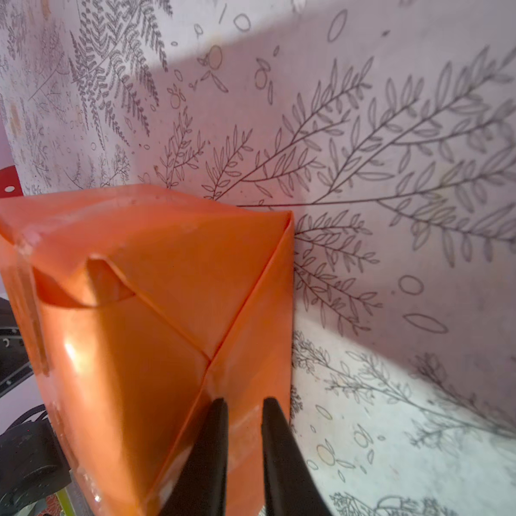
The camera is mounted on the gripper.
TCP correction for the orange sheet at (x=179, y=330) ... 2 cm left, 4 cm up
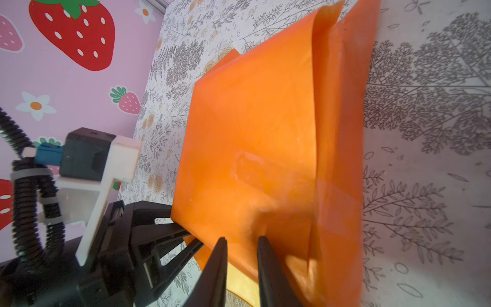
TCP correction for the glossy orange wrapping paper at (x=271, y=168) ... 2 cm right, 3 cm up
